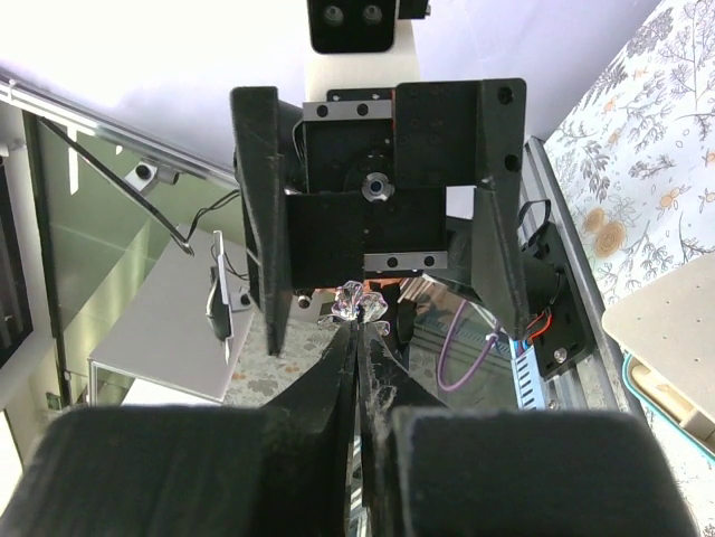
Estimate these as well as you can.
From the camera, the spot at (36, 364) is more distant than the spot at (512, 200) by 3.7 m.
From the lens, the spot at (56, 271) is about 3.7 m away.
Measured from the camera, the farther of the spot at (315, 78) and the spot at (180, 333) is the spot at (180, 333).
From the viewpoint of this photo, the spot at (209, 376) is 2.3 m away.
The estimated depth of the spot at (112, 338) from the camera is 2.3 m.
